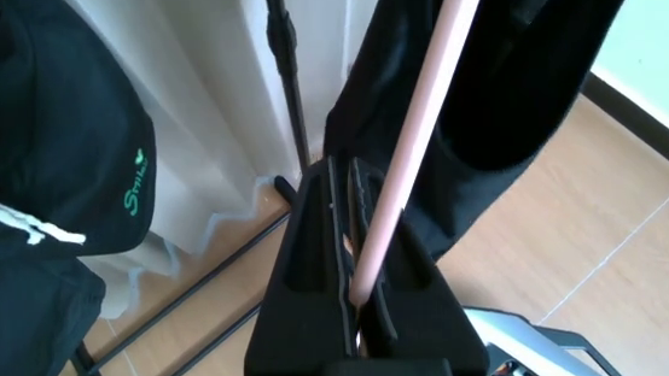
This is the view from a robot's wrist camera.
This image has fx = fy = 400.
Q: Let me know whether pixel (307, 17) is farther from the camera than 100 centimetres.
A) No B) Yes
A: A)
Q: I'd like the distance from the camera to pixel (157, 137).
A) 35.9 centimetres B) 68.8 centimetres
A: B)
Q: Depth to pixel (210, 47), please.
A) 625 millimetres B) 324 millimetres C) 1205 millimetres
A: A)
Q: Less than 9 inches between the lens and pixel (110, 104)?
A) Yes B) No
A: B)
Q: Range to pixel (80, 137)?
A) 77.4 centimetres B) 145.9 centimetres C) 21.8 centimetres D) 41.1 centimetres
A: D)
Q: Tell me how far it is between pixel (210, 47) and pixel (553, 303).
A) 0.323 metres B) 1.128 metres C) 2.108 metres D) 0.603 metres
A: B)
